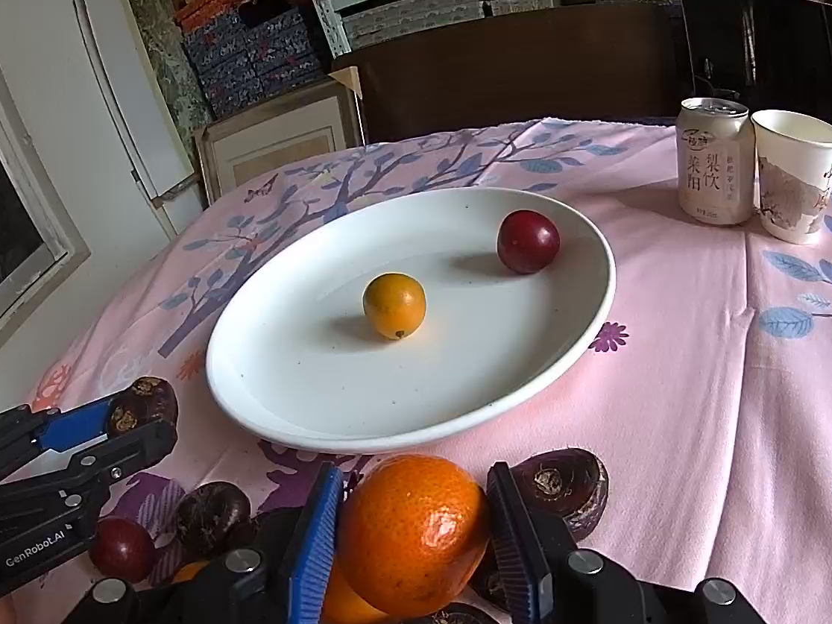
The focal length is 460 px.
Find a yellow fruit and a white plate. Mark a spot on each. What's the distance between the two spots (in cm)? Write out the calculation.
Yellow fruit: pixel (394, 300), depth ≈ 25.9 cm
White plate: pixel (299, 367), depth ≈ 28.1 cm
Difference across the image ≈ 7.2 cm
Depth difference = 28.1 − 25.9 = 2.2 cm
Total distance = √(difference across the image² + depth difference²) = √(7.2² + 2.2²) = 7.5 cm
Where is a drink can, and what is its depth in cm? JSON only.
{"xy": [717, 159], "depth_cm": 24.9}
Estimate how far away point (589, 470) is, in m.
0.16
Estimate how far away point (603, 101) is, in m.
0.91
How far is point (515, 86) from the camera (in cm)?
97.2
